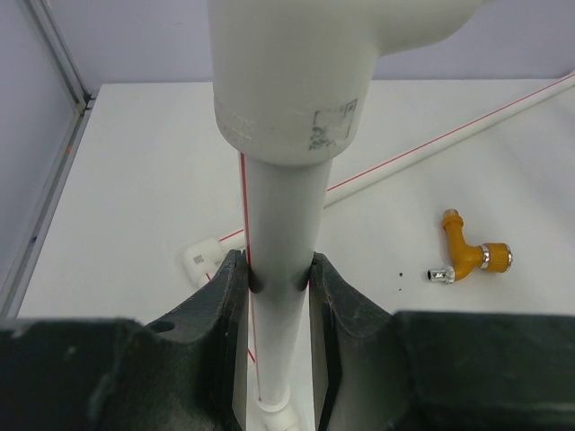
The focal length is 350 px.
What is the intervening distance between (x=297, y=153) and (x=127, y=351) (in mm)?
51

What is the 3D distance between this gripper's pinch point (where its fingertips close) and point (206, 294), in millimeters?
55

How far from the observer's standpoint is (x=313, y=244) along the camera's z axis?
0.118 meters

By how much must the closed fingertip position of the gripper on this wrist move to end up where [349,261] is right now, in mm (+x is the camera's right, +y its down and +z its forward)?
(82, 39, 307)

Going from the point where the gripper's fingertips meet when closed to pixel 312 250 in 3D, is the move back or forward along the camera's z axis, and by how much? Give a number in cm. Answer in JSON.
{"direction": "back", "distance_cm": 2.8}

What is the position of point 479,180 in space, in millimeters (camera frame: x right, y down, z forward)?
(303, -59, 555)

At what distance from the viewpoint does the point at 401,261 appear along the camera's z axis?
460 millimetres

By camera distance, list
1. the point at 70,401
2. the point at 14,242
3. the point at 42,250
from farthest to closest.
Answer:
the point at 14,242, the point at 42,250, the point at 70,401

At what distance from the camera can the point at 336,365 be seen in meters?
0.064

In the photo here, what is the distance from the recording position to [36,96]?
548mm

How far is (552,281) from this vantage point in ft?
1.489

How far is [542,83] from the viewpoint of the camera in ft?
2.392

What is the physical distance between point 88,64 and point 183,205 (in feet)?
1.174

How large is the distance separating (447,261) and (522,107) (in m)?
0.405

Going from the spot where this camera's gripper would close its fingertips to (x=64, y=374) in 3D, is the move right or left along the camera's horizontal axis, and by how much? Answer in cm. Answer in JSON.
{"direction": "left", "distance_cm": 1.6}

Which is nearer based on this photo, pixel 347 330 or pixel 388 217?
pixel 347 330

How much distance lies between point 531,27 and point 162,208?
74.1cm

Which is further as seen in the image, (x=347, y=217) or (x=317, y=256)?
(x=347, y=217)

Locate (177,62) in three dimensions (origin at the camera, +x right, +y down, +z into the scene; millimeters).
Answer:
(-203, -284, 642)

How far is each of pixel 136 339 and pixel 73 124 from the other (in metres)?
0.726

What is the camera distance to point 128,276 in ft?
1.410

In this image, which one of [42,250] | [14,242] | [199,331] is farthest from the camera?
[14,242]

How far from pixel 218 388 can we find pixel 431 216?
491 millimetres

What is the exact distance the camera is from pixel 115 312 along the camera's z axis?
403 mm

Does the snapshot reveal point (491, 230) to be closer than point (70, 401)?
No

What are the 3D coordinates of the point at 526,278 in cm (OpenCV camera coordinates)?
(31.1, 8.0, 45.4)

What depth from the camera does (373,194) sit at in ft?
1.728
